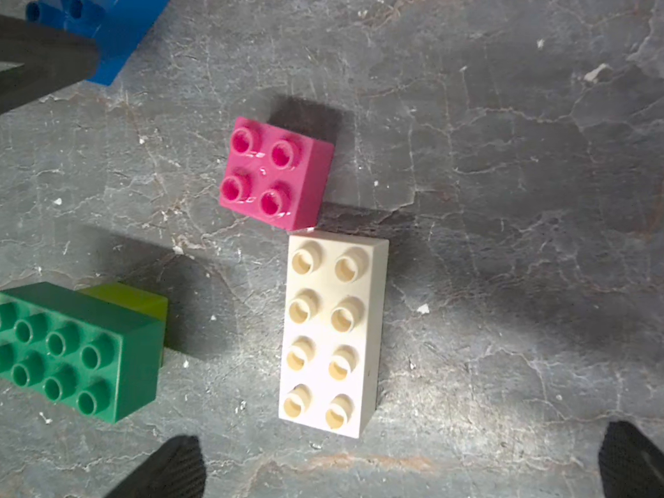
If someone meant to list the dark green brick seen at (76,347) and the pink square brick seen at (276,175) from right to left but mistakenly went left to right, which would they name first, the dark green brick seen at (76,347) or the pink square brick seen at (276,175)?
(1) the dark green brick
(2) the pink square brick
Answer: 1
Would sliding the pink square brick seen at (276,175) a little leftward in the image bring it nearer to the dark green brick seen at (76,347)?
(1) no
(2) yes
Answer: 2
